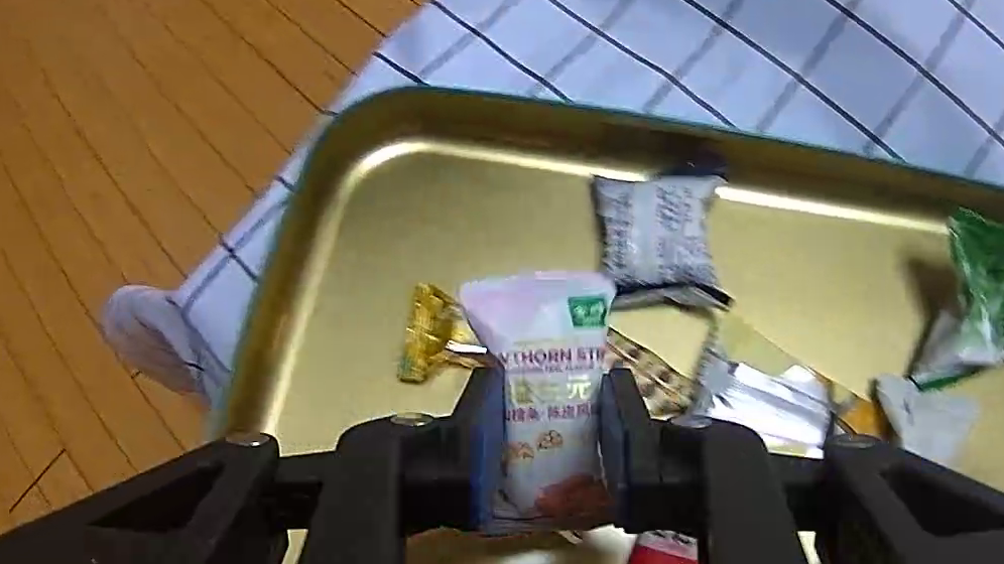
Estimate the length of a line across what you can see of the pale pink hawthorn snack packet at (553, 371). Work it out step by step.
Actual span ≈ 4.4 cm
Edge pixels: (532, 272), (577, 478)
Apparent span = √((577 − 532)² + (478 − 272)²) = 211 px
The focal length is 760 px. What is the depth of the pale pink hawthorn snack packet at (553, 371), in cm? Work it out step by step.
Depth = focal length × actual span / apparent span = 760 × 4.4 / 211 = 15.8 cm
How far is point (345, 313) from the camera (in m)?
0.27
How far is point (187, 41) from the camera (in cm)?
70.9
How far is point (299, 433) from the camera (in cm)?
24.5
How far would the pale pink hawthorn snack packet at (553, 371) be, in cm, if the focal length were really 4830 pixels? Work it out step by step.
Depth = focal length × actual span / apparent span = 4830 × 4.4 / 211 = 100.7 cm
